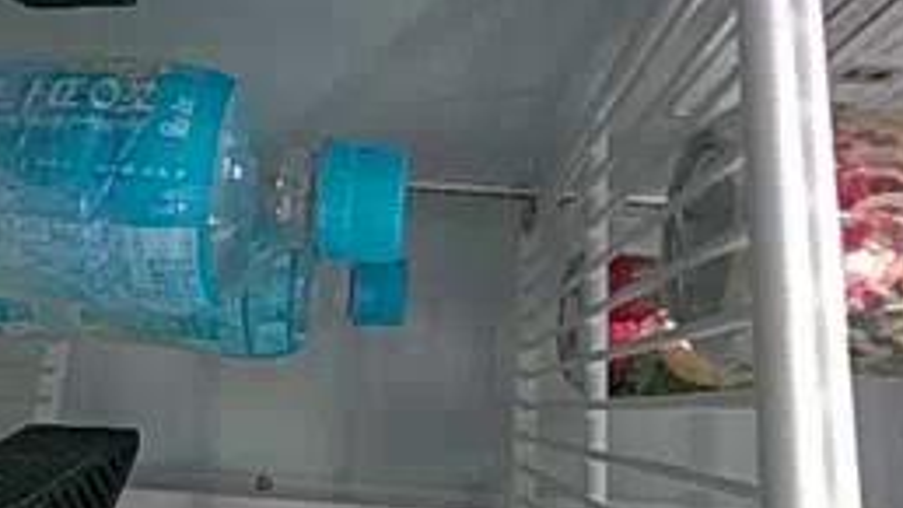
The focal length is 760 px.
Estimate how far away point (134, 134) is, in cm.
17.5
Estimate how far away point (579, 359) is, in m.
0.30
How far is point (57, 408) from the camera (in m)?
0.46
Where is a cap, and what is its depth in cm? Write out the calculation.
Pixel: (362, 169)
Edge pixels: (364, 145), (364, 261)
Size in the image = 261 - 145 = 116 px
True size: about 2.9 cm
Depth = focal length * true size / size in the image = 760 * 2.9 / 116 = 19.0 cm
